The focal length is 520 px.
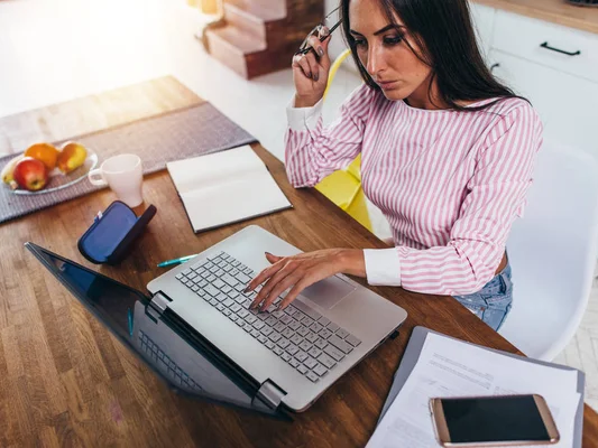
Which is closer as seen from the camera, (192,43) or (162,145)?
(162,145)

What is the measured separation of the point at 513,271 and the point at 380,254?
0.52 meters

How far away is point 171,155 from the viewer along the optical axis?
1394mm

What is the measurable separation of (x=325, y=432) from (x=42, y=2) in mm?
7846

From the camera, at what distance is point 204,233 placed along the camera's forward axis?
112 centimetres

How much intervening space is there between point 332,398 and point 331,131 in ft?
2.42

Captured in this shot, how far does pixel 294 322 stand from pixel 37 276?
0.55m

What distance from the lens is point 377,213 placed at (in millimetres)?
2417

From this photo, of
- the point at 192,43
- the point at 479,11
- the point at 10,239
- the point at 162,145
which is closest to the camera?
the point at 10,239

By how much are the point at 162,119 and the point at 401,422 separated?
1.21m

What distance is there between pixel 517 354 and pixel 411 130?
0.54 metres

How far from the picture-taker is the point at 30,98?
4.03 metres

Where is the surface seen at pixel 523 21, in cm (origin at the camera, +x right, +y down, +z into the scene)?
(94, -84, 214)

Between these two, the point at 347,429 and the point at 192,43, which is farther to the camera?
the point at 192,43

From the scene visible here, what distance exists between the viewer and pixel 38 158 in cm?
131

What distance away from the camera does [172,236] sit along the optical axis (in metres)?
1.11

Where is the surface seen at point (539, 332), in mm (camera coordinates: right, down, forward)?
(545, 246, 1168)

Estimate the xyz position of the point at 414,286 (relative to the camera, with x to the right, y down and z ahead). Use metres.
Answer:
(0.21, 0.11, 0.91)

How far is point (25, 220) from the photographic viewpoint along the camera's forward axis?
1199mm

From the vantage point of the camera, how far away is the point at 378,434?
0.69 metres

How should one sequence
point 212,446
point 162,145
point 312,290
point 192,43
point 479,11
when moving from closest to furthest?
1. point 212,446
2. point 312,290
3. point 162,145
4. point 479,11
5. point 192,43

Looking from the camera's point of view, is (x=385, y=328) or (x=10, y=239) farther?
(x=10, y=239)

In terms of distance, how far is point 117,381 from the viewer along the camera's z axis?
2.65 feet
